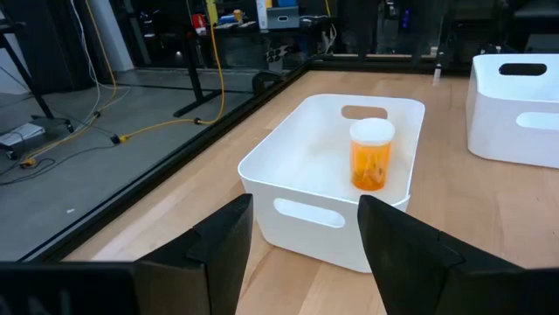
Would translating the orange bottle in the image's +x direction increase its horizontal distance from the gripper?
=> yep
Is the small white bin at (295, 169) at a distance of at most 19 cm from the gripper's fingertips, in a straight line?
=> nope
